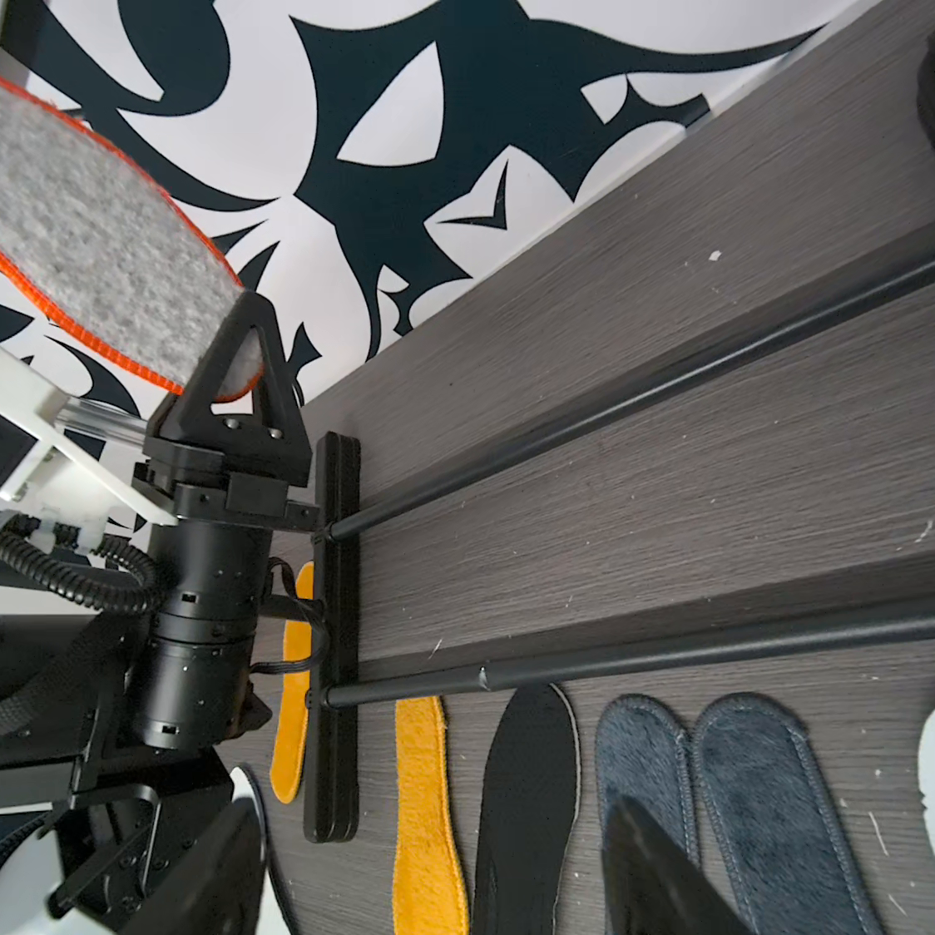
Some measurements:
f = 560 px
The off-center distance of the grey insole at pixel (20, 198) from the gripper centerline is 167 millimeters left.
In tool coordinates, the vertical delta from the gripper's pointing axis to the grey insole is 90 millimeters up.
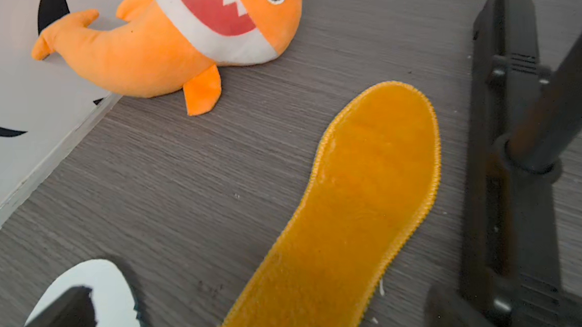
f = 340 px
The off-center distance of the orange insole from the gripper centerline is 49 millimeters right.
